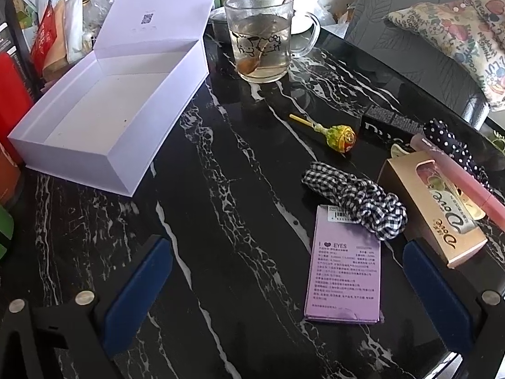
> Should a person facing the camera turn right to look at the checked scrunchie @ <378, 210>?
no
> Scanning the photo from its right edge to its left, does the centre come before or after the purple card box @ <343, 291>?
after
